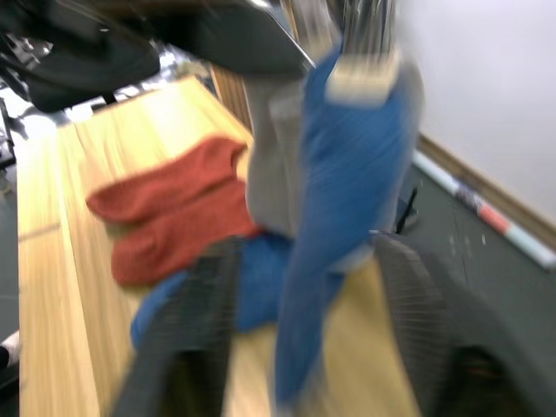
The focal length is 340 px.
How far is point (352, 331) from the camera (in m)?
0.275
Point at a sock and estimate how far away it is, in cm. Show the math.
Location: (143, 195)
Opposite edges: (100, 216), (245, 147)
Size in pixels = √((245 − 100)² + (216 − 147)²) = 161 px
Actual size ≈ 18.6 cm
Distance = focal length × actual size / size in pixels = 340 × 18.6 / 161 = 39.3 cm
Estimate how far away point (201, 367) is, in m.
0.060
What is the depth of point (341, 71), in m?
0.106
